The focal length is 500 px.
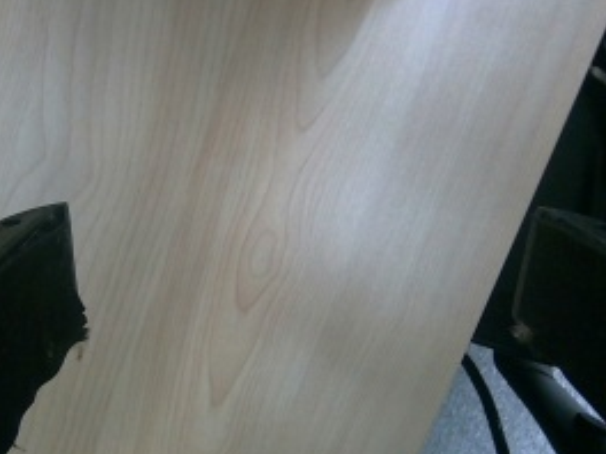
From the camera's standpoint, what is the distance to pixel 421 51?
24.9 centimetres

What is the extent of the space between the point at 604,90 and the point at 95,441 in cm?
34.9

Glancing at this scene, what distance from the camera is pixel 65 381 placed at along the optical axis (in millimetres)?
256

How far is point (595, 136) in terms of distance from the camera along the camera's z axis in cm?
30.9

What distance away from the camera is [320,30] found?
0.241 m

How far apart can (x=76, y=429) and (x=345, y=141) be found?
0.211m

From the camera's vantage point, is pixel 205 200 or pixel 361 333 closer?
pixel 205 200

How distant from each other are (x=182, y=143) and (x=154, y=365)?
0.391ft

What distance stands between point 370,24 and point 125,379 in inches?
8.75

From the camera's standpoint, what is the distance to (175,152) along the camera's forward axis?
0.796ft

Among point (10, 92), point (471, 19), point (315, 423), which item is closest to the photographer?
point (10, 92)

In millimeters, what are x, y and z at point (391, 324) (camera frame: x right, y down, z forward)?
(46, 52, 274)

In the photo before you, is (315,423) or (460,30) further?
(315,423)

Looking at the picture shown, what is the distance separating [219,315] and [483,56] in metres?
0.187

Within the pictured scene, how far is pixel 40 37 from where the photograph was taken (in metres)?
0.224

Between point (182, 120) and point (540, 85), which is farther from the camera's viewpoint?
point (540, 85)

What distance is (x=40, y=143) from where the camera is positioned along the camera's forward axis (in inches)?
9.17

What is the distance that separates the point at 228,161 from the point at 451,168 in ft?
0.372

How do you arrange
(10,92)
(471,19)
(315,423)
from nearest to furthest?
(10,92) → (471,19) → (315,423)

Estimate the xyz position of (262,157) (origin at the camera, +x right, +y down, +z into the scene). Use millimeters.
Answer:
(-21, -35, 248)

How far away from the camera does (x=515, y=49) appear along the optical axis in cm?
25.5

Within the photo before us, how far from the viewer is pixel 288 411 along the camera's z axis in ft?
0.904

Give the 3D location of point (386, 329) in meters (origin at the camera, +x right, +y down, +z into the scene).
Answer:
(0.044, 0.054, 0.274)
